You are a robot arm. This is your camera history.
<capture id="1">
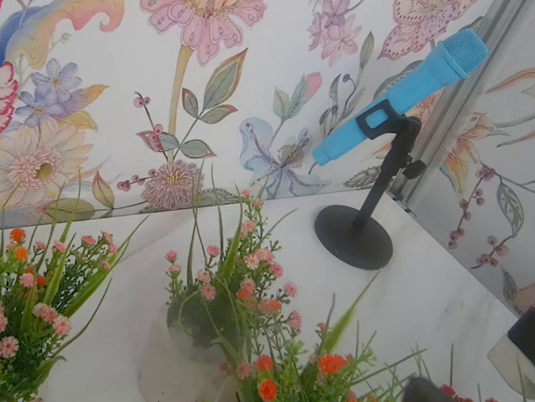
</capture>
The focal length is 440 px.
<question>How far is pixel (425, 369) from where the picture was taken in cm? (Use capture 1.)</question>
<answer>About 55.7 cm</answer>
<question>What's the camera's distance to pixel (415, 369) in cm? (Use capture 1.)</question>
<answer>About 55.2 cm</answer>
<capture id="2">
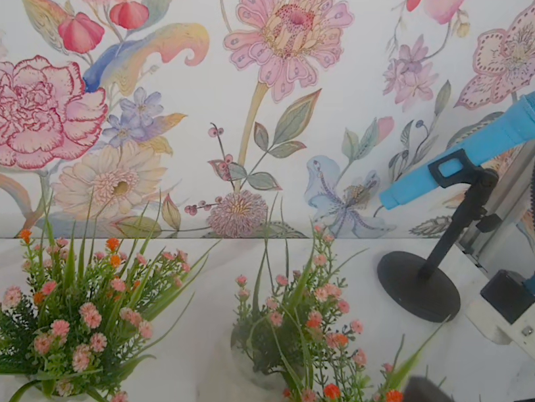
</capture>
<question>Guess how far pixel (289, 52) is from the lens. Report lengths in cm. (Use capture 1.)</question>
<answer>About 55.8 cm</answer>
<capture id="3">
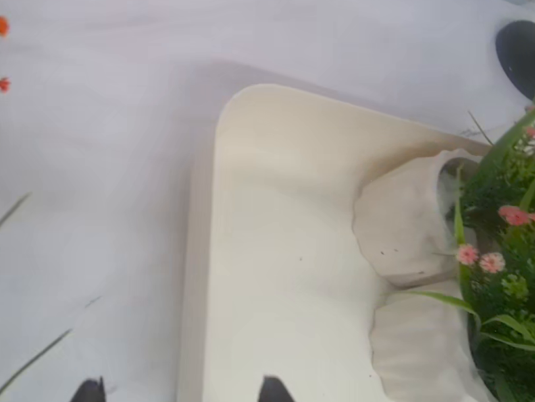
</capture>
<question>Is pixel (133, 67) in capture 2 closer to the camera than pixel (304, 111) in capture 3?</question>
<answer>No</answer>
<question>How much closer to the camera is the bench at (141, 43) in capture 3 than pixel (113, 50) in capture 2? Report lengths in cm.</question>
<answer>6.9 cm</answer>
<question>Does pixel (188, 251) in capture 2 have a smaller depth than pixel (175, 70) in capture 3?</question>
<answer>No</answer>
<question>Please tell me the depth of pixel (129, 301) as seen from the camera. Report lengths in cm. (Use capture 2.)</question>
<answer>About 30.5 cm</answer>
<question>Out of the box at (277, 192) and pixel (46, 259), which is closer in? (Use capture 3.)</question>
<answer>Pixel (46, 259)</answer>
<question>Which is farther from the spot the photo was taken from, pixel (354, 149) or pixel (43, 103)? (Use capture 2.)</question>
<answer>Pixel (354, 149)</answer>
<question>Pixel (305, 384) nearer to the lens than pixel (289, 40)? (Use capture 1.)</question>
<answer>Yes</answer>
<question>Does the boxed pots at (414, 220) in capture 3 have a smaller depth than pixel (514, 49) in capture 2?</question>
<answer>Yes</answer>
